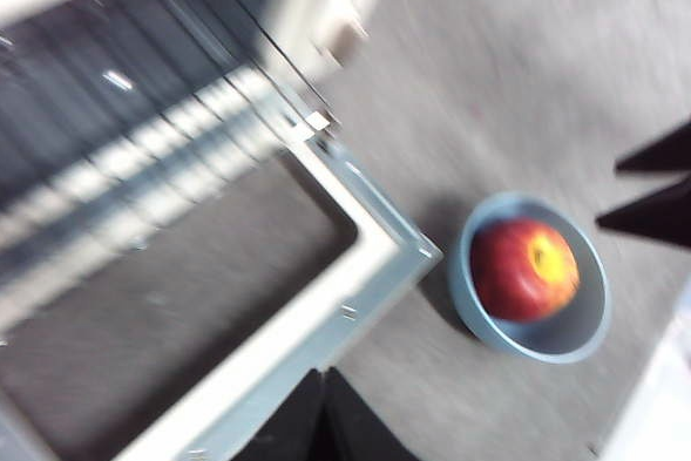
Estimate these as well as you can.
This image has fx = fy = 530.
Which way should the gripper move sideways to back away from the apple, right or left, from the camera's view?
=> left
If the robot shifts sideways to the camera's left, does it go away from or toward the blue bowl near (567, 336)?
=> away from
